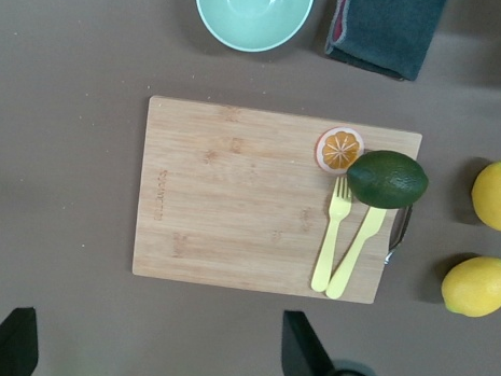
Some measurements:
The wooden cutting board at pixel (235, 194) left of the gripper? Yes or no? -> no
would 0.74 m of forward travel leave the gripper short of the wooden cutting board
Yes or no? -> no
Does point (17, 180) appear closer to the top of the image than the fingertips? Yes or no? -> yes
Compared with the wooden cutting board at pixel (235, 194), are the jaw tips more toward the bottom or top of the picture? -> bottom
